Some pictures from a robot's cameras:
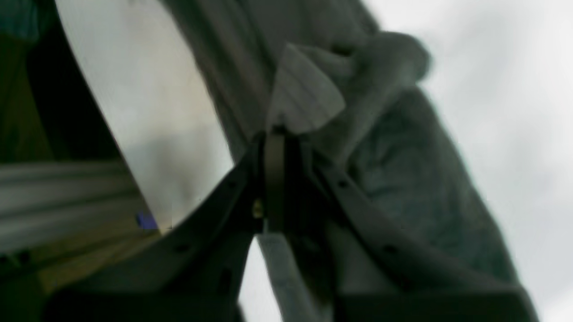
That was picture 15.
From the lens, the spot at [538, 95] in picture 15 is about 15 cm away.
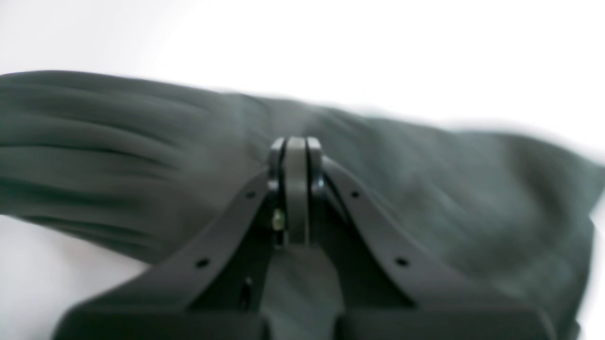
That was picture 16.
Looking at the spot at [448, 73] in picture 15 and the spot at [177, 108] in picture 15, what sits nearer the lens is the spot at [448, 73] in picture 15.
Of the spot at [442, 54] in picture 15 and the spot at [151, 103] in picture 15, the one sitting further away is the spot at [151, 103] in picture 15.
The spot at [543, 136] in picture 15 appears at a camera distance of 16 cm.
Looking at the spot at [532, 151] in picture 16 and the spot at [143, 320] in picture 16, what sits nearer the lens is the spot at [143, 320] in picture 16.
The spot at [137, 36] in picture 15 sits 26 cm from the camera.
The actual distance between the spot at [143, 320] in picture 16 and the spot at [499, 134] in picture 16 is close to 25 cm.
